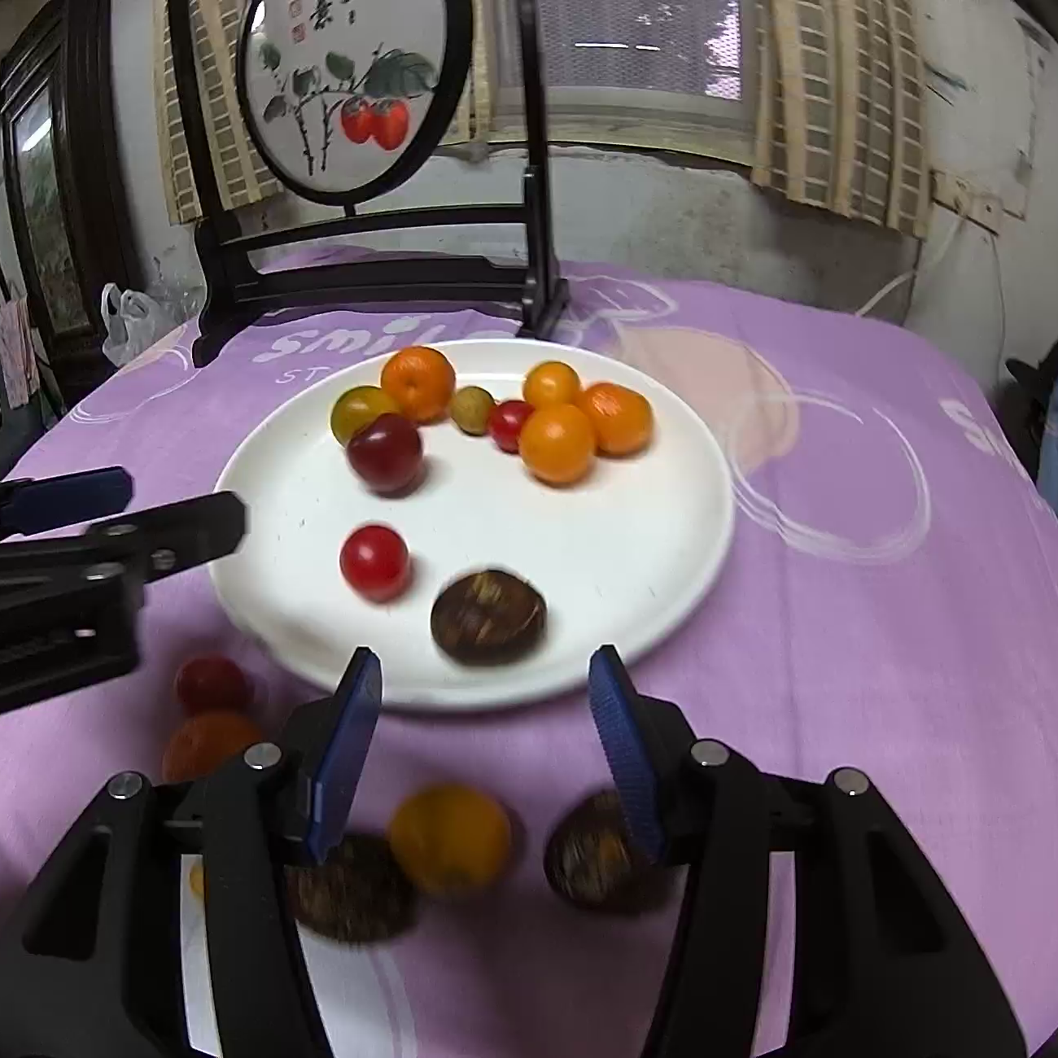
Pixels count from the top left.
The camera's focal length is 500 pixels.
Width across the dark fruit at 384,453, please.
A. 8 millimetres B. 36 millimetres C. 13 millimetres D. 22 millimetres
Answer: B.
Depth estimate for the plastic bag at 136,321, please.
A. 514 millimetres B. 180 millimetres C. 870 millimetres D. 304 millimetres
Answer: C.
The white plate at 624,553 from the dark fruit at 384,453, distance?
A. 27 millimetres B. 58 millimetres C. 256 millimetres D. 122 millimetres
Answer: D.
